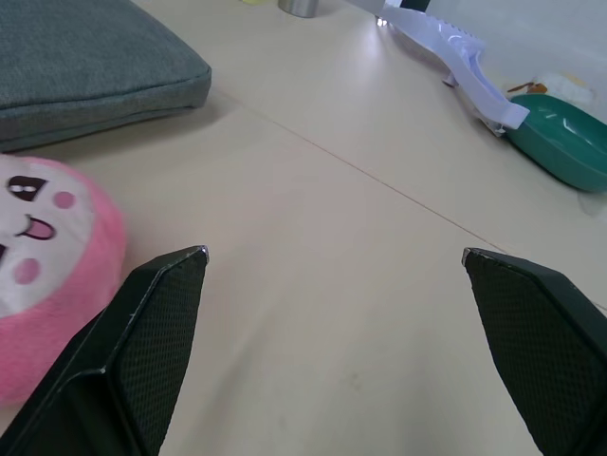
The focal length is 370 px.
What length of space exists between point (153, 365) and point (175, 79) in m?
0.23

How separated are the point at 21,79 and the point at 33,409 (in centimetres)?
20.9

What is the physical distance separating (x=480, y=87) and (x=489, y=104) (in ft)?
0.09

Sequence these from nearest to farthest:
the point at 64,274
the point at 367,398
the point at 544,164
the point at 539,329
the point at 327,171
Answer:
1. the point at 539,329
2. the point at 64,274
3. the point at 367,398
4. the point at 327,171
5. the point at 544,164

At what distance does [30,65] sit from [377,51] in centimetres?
43.4

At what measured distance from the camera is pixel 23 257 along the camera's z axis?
11.8 cm

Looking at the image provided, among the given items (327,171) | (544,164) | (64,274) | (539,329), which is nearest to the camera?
(539,329)

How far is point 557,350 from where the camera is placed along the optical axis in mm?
66

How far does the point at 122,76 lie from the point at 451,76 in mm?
410

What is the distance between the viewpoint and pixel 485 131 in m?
0.42

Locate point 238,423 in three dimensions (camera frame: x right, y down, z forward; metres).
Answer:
(-0.025, 0.078, 0.149)

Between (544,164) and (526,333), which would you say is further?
(544,164)

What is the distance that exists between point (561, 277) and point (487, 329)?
0.079 feet

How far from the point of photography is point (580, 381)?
0.200ft

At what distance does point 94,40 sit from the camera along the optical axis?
242 mm

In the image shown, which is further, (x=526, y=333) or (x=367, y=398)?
(x=367, y=398)

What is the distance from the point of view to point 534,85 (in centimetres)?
47.9

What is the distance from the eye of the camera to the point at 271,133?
11.96 inches

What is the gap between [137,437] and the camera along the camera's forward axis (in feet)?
0.21

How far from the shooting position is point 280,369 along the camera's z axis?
0.17m

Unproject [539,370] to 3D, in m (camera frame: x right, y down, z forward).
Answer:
(0.046, 0.027, 0.071)

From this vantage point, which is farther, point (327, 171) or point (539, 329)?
point (327, 171)

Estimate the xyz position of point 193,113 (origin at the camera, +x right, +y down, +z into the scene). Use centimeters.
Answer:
(-8.5, -9.0, 29.1)
